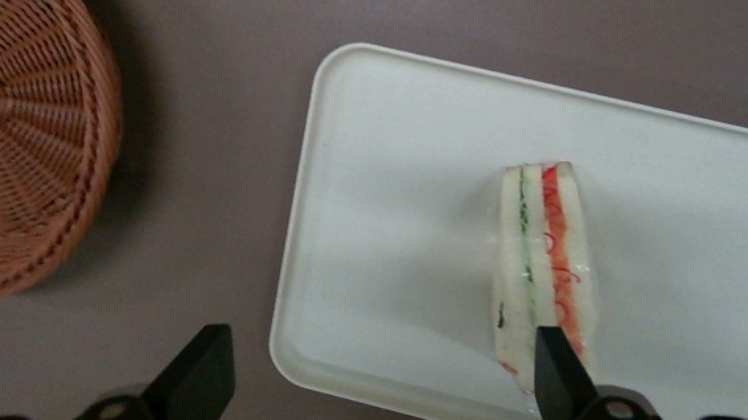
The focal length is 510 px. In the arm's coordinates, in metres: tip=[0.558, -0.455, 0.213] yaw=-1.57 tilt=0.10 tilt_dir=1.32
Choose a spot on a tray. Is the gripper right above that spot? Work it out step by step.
Tray: at (397, 188)
Spot straight below the gripper: (437, 199)
Error right in the picture ≈ -0.029 m
Error up in the picture ≈ 0.008 m
Picture right, in the arm's axes = (cos(yaw), sin(yaw)) = (cos(-1.57), sin(-1.57)) = (0.001, -1.000)
Picture up, in the arm's axes = (-sin(yaw), cos(yaw)) = (1.000, 0.001)
Move = error right * picture right + error up * picture up = -0.029 * (0.001, -1.000) + 0.008 * (1.000, 0.001) = (0.008, 0.029) m
Target = tip + move = (0.558, -0.455) + (0.008, 0.029) = (0.566, -0.426) m
Length of the move = sqrt(0.008^2 + 0.029^2) = 0.030 m
Lined up (within 0.02 m)? 0.030 >= 0.02, so no
